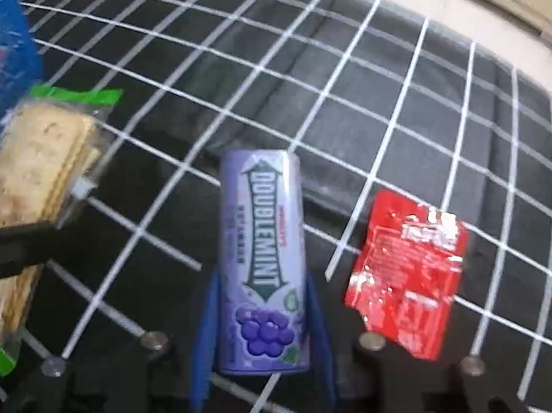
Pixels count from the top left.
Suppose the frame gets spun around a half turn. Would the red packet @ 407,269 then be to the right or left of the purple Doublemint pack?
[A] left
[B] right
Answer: [A]
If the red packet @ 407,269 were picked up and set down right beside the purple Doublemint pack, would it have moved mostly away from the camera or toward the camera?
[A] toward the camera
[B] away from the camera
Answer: [A]
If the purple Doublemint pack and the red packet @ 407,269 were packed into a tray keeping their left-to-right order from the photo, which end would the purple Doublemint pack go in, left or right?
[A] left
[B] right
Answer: [A]
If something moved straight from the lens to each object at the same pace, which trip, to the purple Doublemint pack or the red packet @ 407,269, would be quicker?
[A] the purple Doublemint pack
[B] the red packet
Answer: [A]
